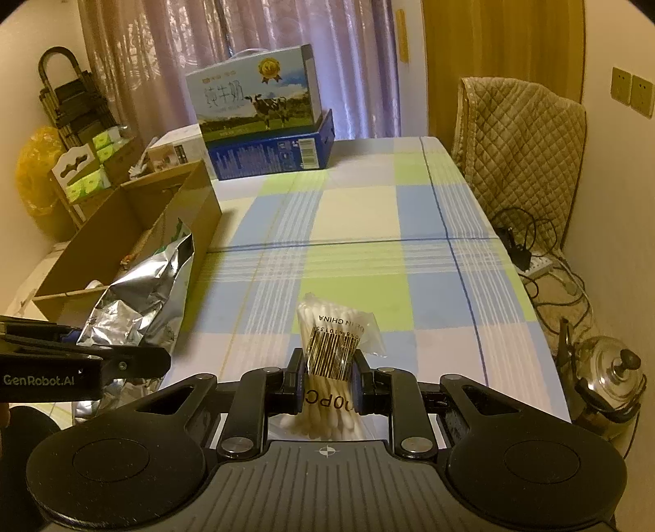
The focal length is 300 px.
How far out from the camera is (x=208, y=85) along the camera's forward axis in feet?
1.763

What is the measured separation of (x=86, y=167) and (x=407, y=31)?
63.88 inches

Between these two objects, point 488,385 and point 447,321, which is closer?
point 488,385

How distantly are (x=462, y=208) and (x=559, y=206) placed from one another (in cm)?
54.8

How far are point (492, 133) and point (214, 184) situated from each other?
2.433 ft

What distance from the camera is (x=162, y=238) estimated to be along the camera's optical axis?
0.365 meters

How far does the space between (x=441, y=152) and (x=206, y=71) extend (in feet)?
1.931

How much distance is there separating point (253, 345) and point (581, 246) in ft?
3.186

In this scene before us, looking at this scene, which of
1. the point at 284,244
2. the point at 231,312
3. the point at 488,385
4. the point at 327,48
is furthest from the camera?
the point at 327,48

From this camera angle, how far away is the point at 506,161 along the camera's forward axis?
0.693m

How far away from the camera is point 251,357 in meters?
0.353

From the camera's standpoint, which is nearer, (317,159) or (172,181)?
(172,181)

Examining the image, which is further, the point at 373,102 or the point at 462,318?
the point at 373,102

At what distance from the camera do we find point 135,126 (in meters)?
1.574

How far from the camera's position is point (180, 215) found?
0.418 meters

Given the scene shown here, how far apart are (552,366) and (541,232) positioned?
0.722 metres

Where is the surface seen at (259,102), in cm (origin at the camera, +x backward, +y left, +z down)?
(-57.0, 14.5, -39.0)

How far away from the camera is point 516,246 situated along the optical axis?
0.789 meters

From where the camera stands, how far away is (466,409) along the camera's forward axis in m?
0.067

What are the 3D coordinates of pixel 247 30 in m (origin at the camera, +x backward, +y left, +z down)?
(-1.159, 0.417, -1.329)

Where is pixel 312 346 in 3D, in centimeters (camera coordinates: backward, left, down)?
(-13.3, 0.6, 2.8)

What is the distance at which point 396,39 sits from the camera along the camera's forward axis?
1105mm

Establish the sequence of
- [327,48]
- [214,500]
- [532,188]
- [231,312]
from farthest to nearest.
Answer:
[327,48] > [532,188] > [231,312] > [214,500]
